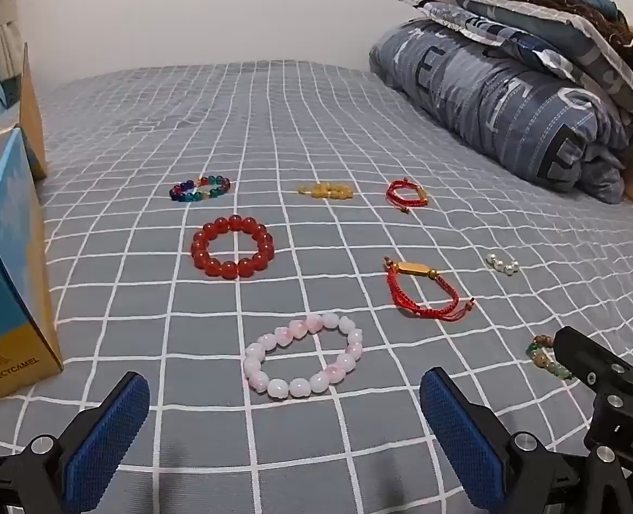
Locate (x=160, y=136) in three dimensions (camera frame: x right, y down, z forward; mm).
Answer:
(-290, -236, 557)

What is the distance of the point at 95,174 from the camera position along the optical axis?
39.9 cm

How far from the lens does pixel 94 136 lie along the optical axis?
57.1 centimetres

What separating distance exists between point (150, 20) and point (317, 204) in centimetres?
114.3

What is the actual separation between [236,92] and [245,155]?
51.8 centimetres

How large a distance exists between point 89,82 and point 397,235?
4.028 ft

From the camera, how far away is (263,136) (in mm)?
588

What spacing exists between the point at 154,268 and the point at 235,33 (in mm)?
1140

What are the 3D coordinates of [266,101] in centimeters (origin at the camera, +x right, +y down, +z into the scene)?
(-12.5, -41.8, 81.9)

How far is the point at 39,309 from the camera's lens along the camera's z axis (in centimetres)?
16.0

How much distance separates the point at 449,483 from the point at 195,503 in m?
0.133

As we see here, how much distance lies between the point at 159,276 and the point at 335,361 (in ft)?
0.498

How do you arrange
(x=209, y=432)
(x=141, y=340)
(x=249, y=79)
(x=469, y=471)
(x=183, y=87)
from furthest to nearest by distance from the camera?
(x=249, y=79) > (x=183, y=87) > (x=141, y=340) > (x=209, y=432) > (x=469, y=471)

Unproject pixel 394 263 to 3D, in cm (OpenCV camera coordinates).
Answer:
(6.8, 0.5, 28.6)

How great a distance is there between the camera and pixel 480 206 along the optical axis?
42.1cm

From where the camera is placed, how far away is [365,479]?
14.2 centimetres

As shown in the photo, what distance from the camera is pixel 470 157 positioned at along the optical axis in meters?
0.659

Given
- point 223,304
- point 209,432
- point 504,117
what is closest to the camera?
point 209,432

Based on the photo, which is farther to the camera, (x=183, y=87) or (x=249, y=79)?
(x=249, y=79)

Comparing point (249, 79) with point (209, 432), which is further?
point (249, 79)

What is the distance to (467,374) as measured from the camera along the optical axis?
20.2 cm

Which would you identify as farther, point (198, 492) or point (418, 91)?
point (418, 91)

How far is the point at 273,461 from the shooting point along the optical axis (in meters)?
0.143
